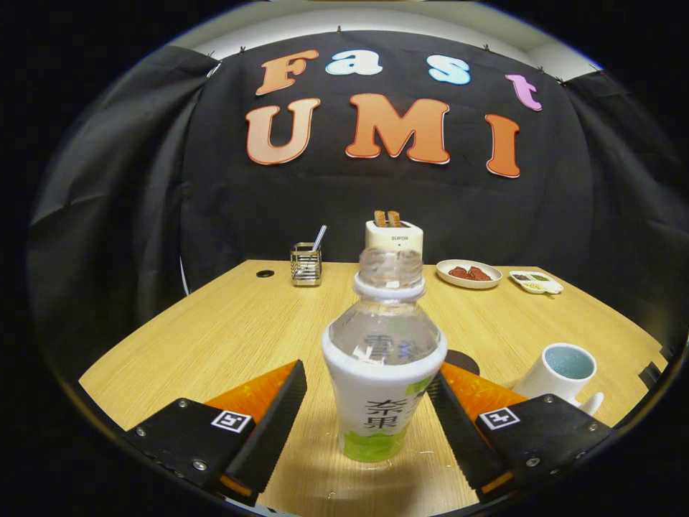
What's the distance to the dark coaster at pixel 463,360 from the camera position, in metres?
0.262m
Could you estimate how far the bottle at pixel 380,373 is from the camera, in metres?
0.083m
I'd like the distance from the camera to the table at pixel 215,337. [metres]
0.314m
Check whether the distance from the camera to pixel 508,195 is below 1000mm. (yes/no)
Yes
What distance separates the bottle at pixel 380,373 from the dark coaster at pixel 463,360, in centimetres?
25.4cm
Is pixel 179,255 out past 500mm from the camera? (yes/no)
Yes
